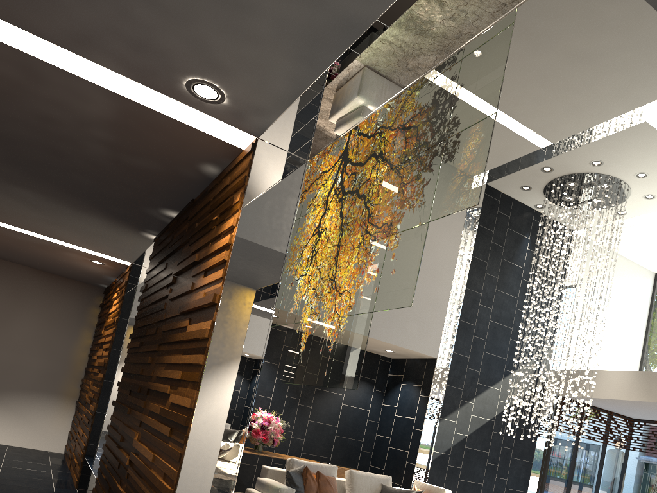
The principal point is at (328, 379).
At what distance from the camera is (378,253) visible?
4060 millimetres

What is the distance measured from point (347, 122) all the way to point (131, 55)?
3.31ft

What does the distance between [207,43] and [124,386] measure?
3.24 metres

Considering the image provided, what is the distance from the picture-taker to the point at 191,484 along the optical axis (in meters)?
2.86

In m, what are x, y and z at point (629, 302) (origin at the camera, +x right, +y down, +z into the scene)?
(6.18, -1.57, 11.35)

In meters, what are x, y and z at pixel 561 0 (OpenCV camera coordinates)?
(2.30, -3.74, 5.47)

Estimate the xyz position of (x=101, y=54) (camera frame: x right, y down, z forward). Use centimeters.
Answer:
(-103, -147, 251)

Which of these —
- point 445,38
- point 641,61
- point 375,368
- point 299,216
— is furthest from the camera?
point 375,368

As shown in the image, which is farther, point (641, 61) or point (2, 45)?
point (641, 61)

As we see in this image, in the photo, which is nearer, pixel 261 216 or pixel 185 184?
pixel 261 216

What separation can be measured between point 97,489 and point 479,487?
660 centimetres

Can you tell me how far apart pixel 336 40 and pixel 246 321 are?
1.39m

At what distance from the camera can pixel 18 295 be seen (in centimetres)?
867

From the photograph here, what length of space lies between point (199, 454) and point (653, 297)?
11.7 metres

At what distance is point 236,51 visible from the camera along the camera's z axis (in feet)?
7.48

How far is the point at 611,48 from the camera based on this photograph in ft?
19.4

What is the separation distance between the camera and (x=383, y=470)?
9634 mm

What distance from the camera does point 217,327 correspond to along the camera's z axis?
9.51 feet

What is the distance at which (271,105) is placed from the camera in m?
2.63

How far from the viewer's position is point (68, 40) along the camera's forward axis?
96.6 inches

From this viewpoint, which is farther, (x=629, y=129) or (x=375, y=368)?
(x=375, y=368)

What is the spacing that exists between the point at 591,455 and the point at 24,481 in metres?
9.84

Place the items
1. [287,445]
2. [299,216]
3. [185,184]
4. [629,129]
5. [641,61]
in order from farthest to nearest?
[287,445] → [629,129] → [641,61] → [299,216] → [185,184]
